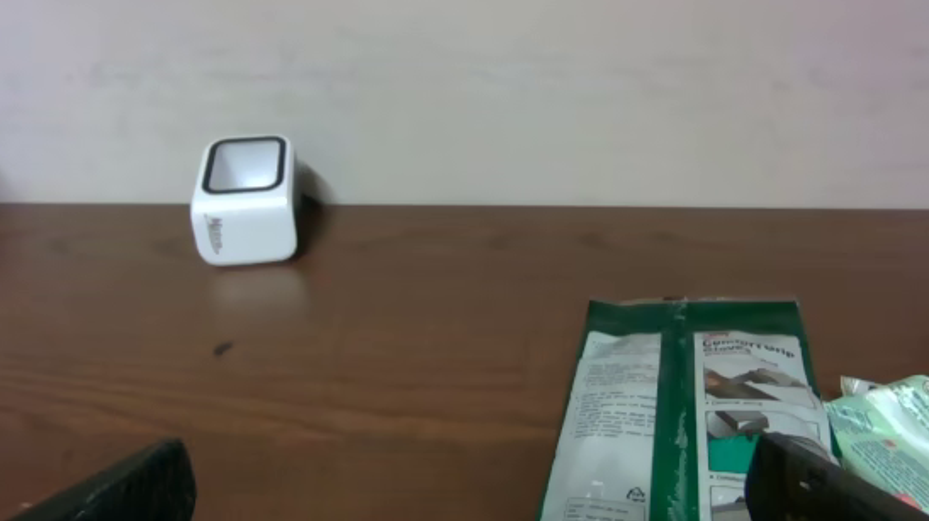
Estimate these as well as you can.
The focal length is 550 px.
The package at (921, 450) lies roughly 0.302 meters from the fingertips.
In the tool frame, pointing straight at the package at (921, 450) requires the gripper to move down.
